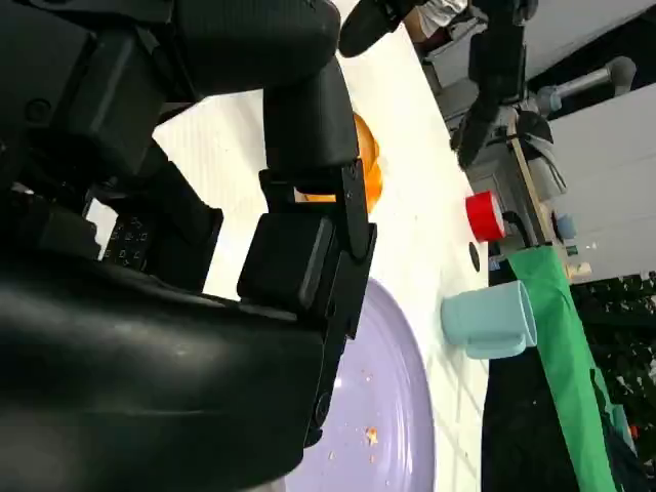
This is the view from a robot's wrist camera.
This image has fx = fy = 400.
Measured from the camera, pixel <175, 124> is 196 mm away.
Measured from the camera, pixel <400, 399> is 319 mm away.
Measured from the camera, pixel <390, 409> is 304 mm away.
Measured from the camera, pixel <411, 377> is 333 mm away.
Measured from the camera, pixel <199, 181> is 205 mm away.
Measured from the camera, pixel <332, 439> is 238 mm away.
